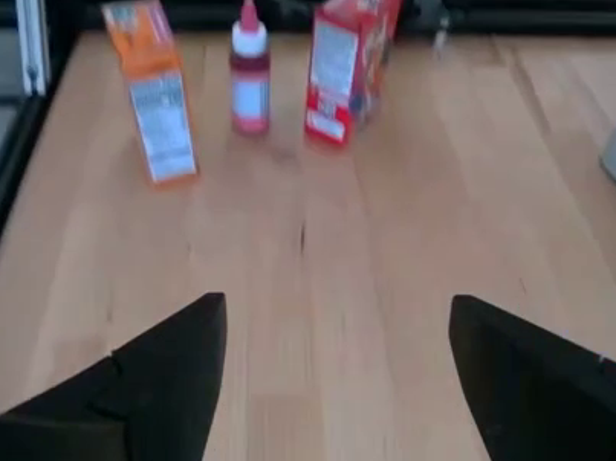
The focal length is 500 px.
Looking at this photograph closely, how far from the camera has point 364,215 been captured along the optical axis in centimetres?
41.0

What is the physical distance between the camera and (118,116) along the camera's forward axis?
0.466 metres

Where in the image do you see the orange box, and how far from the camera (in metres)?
(155,89), 0.341 metres

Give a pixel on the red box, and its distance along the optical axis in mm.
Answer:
[349, 58], 378 mm

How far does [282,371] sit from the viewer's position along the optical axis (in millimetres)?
326

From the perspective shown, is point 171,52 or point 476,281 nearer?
point 171,52

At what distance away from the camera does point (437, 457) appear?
11.84 inches

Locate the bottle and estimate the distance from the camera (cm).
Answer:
[249, 83], 41.4 cm

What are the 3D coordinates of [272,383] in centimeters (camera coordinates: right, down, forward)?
(-2.3, 10.0, 32.1)

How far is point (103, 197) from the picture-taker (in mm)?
405

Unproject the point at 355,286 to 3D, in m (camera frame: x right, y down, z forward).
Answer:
(0.035, 0.041, 0.370)

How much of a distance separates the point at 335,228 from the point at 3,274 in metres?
0.251

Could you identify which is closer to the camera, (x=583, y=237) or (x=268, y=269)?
(x=268, y=269)

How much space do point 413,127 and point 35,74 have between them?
1.218ft

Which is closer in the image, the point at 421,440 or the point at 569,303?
the point at 421,440

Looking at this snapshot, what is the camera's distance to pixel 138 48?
324 millimetres

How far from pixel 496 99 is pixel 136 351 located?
51.2 cm

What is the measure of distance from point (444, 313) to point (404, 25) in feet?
1.145

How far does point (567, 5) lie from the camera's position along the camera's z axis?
609 mm

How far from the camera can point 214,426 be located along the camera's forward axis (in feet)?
0.993
